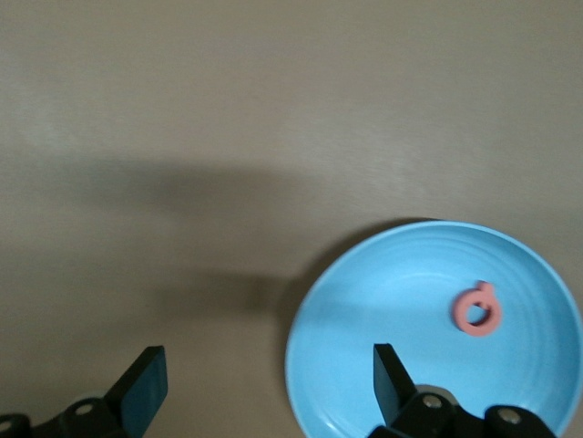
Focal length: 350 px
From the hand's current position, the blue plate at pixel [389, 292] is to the right.
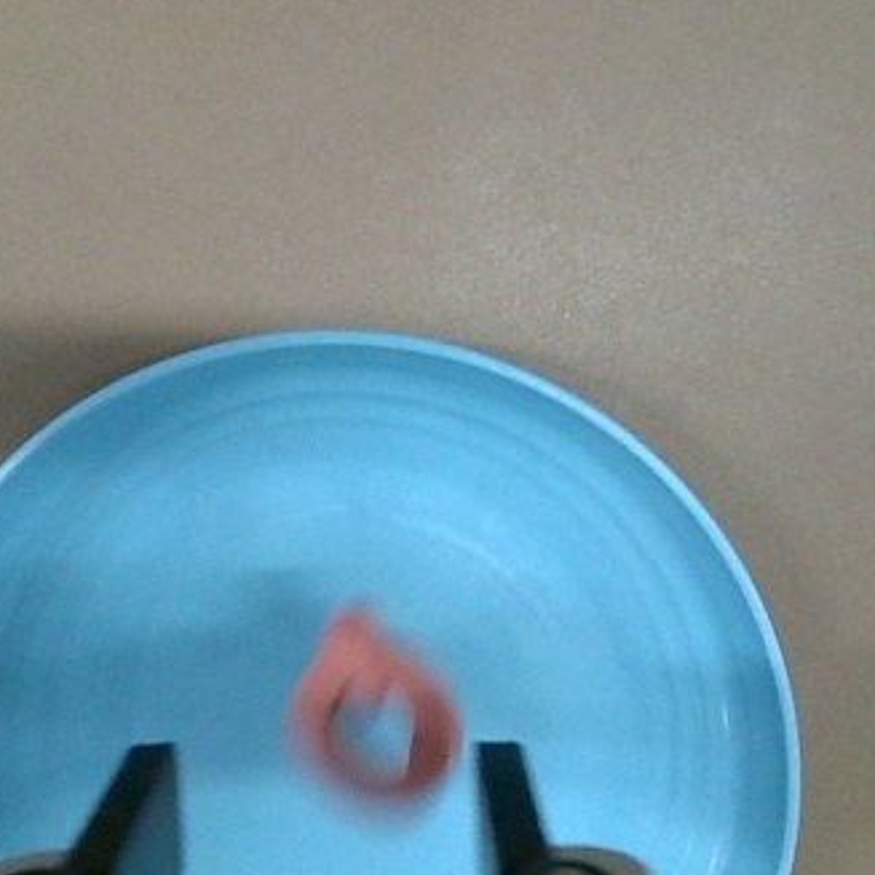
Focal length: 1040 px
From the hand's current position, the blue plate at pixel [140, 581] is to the left.
